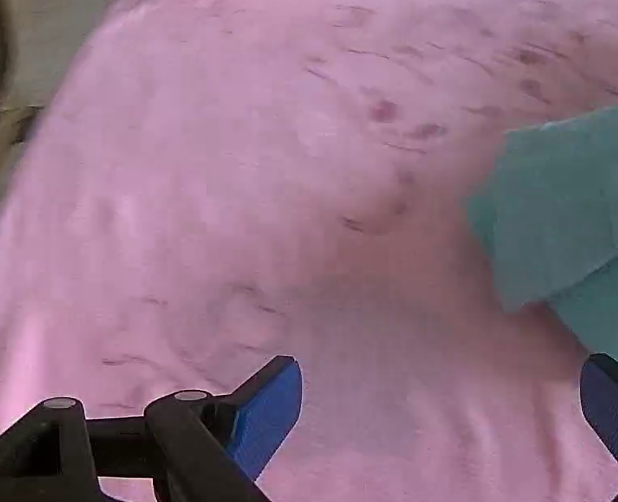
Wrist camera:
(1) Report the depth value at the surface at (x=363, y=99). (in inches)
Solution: 12.2 in from the camera.
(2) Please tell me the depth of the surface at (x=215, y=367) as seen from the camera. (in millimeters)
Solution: That's 234 mm.
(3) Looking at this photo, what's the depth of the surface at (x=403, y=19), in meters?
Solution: Roughly 0.347 m from the viewpoint.
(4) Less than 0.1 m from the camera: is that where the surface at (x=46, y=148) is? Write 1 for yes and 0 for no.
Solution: 0
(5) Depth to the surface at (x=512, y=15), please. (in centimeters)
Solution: Somewhere near 33.7 cm.
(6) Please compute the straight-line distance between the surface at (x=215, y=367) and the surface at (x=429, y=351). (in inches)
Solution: My estimate is 3.3 in.
